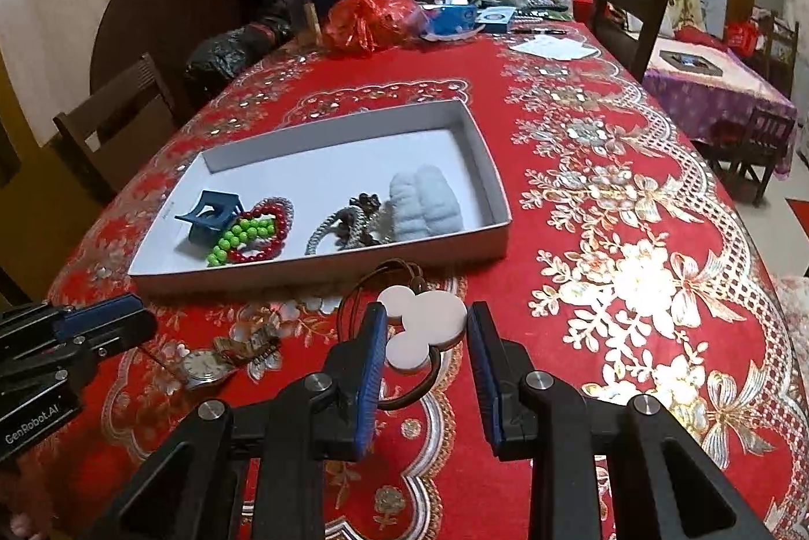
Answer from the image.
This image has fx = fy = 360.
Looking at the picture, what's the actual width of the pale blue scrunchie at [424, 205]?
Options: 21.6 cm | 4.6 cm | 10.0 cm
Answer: 4.6 cm
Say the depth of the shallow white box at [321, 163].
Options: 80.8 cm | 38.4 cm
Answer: 38.4 cm
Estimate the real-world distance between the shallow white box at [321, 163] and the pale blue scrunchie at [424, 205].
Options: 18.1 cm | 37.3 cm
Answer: 18.1 cm
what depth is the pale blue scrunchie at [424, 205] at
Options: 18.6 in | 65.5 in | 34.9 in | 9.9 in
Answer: 9.9 in
